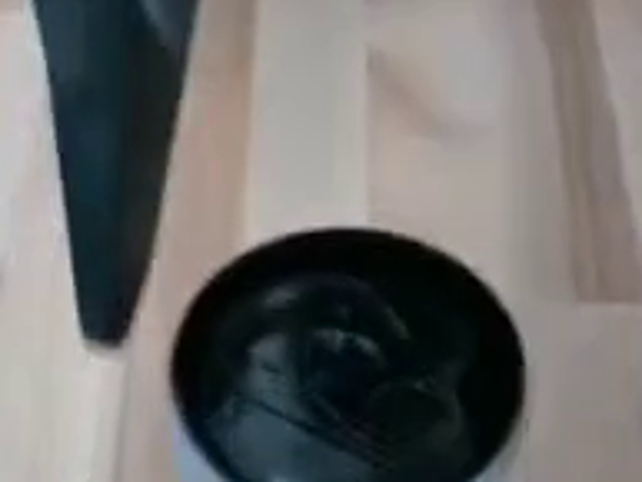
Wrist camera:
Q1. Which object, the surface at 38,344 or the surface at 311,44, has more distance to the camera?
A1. The surface at 311,44 is the more distant one.

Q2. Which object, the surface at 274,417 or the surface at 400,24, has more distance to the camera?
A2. The surface at 400,24 is the more distant one.

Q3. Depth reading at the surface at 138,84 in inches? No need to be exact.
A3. Its depth is about 6 inches.

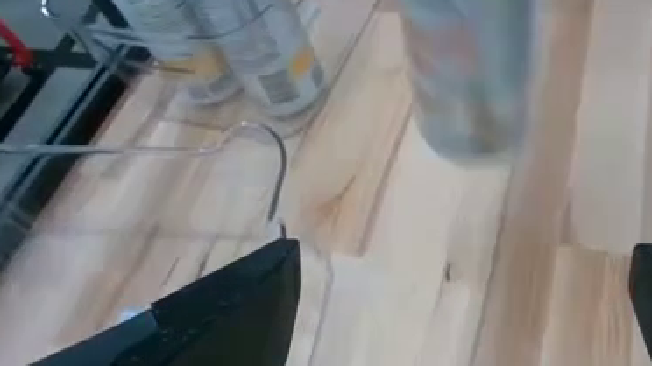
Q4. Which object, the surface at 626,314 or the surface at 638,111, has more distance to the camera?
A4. The surface at 638,111 is the more distant one.

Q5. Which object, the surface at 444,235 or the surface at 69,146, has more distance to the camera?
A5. The surface at 69,146 is the more distant one.

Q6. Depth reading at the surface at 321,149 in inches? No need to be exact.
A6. Its depth is about 16 inches.

